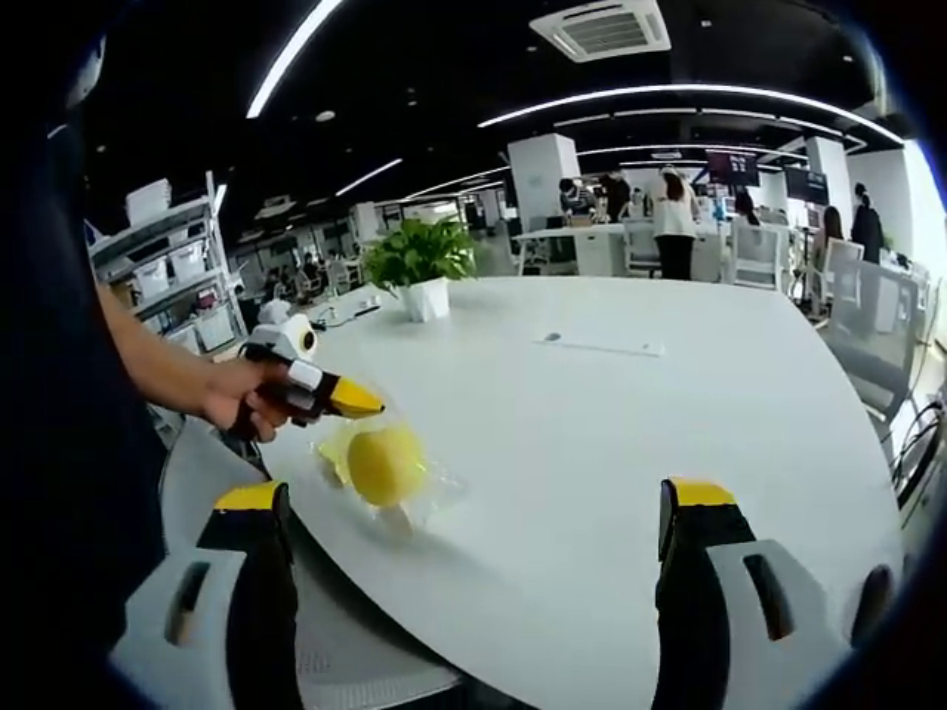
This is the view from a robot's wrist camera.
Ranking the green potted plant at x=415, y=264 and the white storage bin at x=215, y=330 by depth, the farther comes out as the white storage bin.
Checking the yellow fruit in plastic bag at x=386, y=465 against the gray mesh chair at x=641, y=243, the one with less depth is the yellow fruit in plastic bag.
